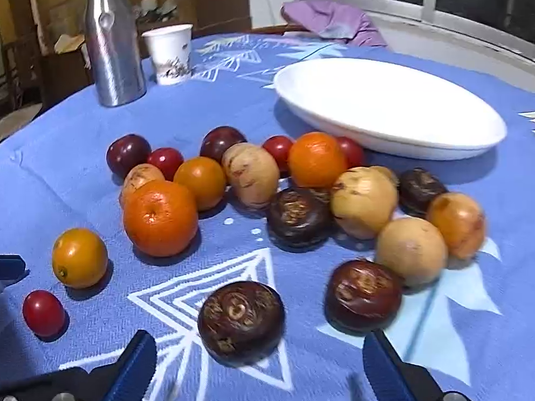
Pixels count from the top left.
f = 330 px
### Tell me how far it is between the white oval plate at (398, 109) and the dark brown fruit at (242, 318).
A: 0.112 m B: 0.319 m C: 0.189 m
B

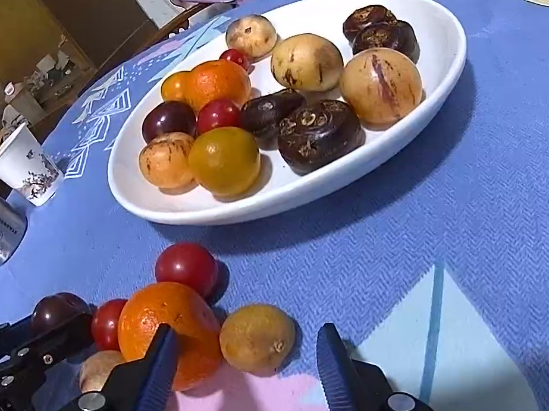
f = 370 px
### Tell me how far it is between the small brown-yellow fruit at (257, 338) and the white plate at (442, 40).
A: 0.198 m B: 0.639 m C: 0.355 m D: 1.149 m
A

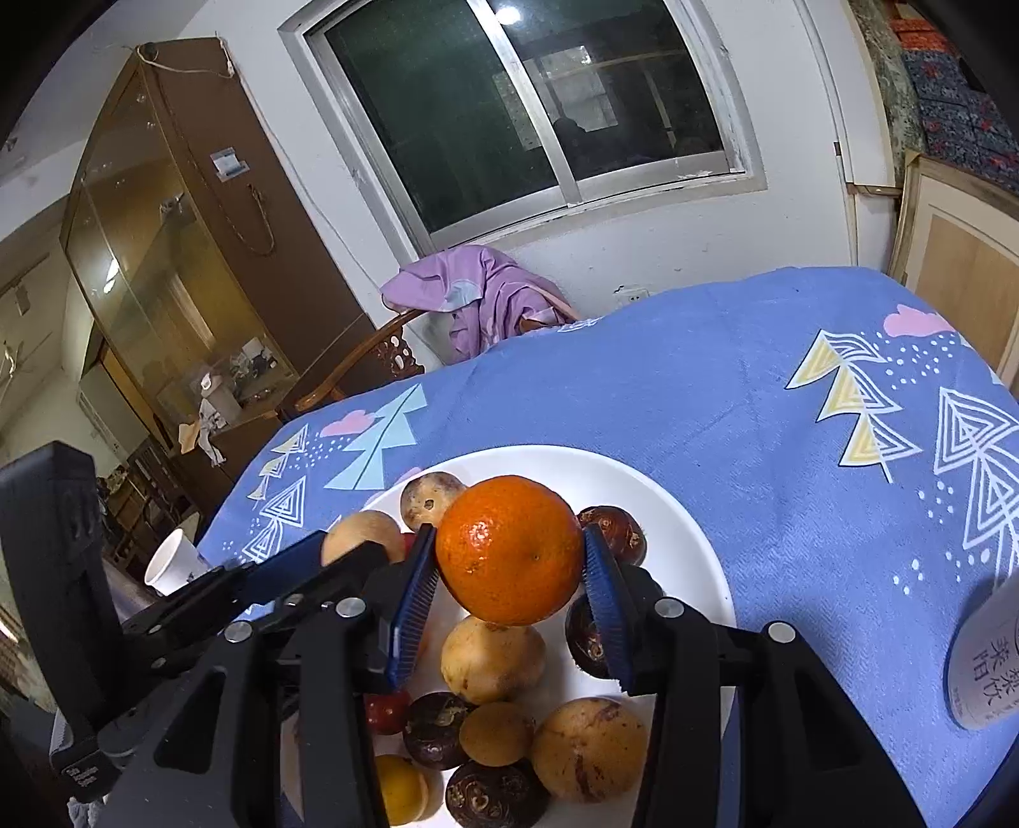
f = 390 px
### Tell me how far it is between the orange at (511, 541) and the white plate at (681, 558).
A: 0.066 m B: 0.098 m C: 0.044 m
B

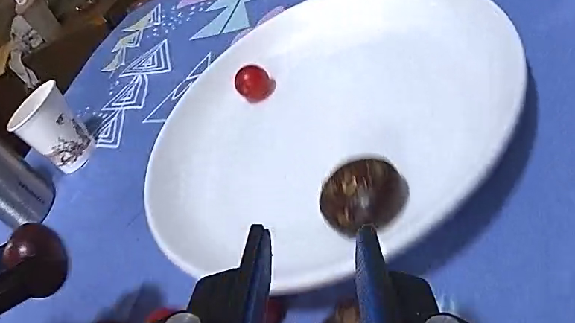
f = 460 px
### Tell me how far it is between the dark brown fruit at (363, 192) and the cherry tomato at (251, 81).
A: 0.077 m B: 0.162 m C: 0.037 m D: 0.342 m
B

